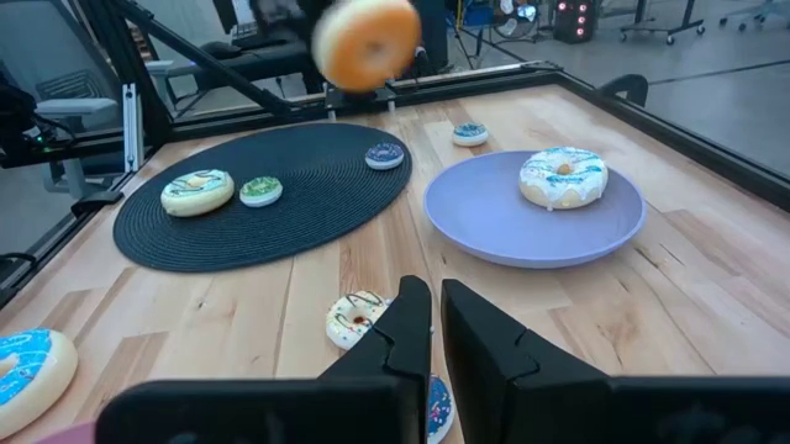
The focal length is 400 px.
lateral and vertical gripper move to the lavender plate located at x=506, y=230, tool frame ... Right by 91 millimeters, down by 77 millimeters.
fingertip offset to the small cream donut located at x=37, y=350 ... Left by 261 millimeters, down by 123 millimeters, forward by 133 millimeters.
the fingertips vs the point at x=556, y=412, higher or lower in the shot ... Higher.
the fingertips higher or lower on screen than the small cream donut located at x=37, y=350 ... Higher.
